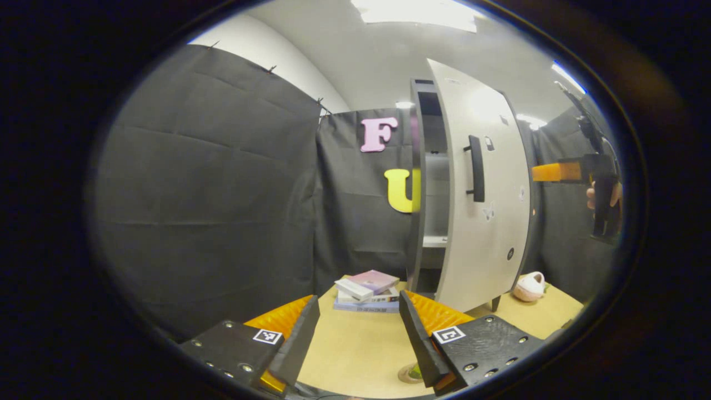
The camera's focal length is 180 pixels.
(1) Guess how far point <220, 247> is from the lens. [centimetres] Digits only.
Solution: 59.8
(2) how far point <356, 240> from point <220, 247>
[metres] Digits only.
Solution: 0.781
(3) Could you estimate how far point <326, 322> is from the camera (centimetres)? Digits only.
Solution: 48.2
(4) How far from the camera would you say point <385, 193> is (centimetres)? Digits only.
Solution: 111.9
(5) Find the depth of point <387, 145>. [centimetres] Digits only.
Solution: 123.5
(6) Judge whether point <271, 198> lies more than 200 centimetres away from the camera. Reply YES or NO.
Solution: NO
